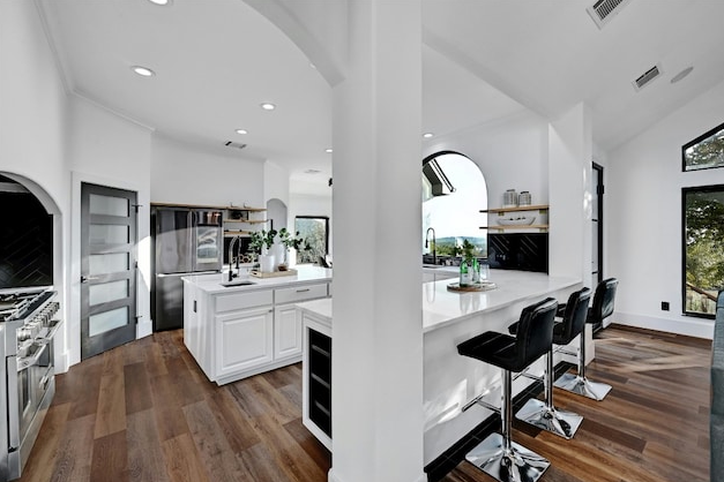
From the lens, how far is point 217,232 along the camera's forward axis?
5266mm

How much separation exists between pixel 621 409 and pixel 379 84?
9.89 ft

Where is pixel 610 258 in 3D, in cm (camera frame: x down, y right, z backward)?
(27, 379, -499)

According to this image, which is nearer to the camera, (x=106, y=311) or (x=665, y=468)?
(x=665, y=468)

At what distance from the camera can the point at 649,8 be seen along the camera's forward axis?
2476 millimetres

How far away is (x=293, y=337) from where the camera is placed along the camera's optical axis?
3.37 meters

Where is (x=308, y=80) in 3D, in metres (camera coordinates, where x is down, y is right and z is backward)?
(-1.57, -0.52, -3.19)

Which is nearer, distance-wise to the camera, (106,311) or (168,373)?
(168,373)

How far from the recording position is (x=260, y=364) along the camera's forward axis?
310 centimetres

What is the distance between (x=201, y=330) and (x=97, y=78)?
264 cm

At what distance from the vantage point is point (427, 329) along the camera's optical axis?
5.61 feet

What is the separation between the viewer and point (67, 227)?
129 inches

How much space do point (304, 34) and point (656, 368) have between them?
14.3ft

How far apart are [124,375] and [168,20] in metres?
3.11

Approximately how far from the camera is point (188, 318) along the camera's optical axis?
3.57m

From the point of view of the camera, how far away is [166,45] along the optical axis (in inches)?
101

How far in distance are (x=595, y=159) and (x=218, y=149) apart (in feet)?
18.9

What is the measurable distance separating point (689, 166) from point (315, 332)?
17.9 ft

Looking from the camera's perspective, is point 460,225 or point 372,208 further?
point 460,225

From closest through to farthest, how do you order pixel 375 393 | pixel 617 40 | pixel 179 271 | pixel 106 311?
1. pixel 375 393
2. pixel 617 40
3. pixel 106 311
4. pixel 179 271

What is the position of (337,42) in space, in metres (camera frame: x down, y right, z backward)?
(-0.91, -0.11, -1.50)

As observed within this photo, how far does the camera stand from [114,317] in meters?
3.99

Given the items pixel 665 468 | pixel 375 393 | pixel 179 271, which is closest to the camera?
pixel 375 393
